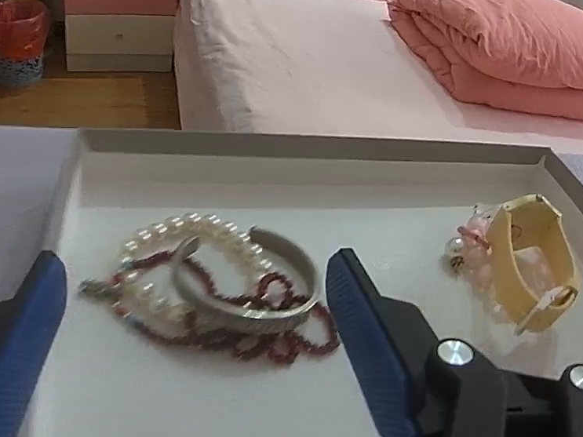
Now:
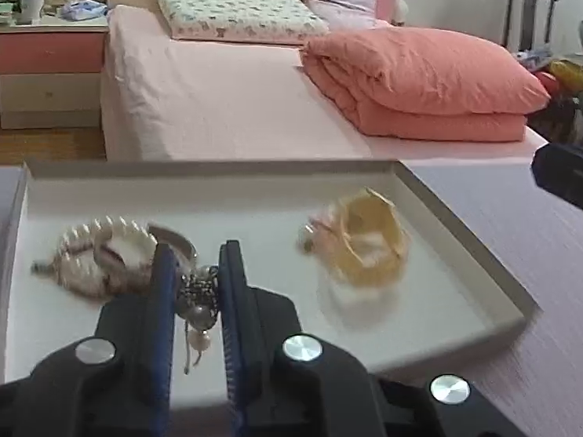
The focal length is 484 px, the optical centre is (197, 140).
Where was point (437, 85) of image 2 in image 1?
[536, 54]
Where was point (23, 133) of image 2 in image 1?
[90, 76]
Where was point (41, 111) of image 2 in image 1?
[110, 53]
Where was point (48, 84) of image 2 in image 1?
[118, 26]
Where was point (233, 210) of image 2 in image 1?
[359, 206]
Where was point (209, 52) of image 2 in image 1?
[291, 0]
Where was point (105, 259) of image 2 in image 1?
[188, 281]
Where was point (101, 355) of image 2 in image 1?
on the gripper
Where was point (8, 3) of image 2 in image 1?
out of view
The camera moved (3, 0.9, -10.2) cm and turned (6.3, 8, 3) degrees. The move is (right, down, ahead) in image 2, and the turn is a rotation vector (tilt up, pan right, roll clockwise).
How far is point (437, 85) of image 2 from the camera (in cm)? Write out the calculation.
In image 1: (536, 54)
Lens distortion: too large to triangulate
Depth: about 119.6 cm
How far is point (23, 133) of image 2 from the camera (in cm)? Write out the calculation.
In image 1: (90, 76)
Lens distortion: too large to triangulate
Depth: about 189.7 cm
